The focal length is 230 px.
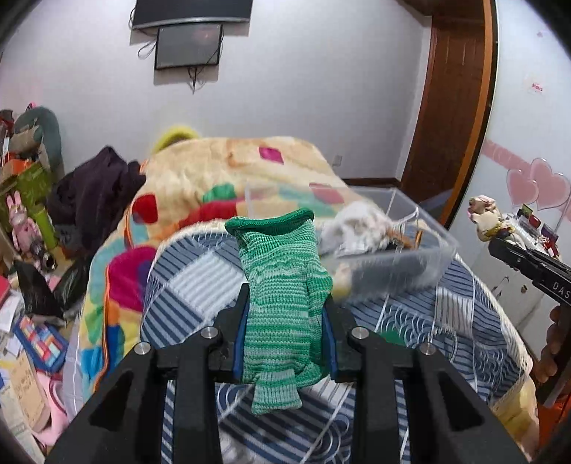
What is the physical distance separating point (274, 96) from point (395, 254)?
1.523 metres

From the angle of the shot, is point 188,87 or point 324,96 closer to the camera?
point 188,87

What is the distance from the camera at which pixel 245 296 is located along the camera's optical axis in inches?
3.95

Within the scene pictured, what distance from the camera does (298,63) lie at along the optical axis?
49.75 inches

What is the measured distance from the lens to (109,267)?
373 mm

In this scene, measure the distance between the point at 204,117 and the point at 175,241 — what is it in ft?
4.266

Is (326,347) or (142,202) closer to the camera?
(326,347)

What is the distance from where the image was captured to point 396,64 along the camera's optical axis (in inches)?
57.70

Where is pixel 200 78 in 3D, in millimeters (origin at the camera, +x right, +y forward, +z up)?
(-533, 1111, 963)

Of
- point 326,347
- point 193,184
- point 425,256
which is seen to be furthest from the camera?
point 193,184

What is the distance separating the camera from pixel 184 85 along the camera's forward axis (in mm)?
1100

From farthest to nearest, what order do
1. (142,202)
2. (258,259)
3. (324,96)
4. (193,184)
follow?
(324,96)
(193,184)
(142,202)
(258,259)

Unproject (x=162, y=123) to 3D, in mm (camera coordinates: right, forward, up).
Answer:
(-793, 1186, 701)

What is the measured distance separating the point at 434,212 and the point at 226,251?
71.12 inches

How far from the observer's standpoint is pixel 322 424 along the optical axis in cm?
13.3

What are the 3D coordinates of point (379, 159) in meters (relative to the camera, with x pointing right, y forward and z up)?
(0.940, 2.068, 0.731)

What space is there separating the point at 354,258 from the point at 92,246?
2.299 feet

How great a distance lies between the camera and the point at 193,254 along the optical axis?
279 mm

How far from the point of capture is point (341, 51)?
4.221 ft

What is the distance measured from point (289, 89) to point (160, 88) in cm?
87.2

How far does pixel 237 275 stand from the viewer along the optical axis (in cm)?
26.0

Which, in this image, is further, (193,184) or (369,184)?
(369,184)

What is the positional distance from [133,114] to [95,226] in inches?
40.34
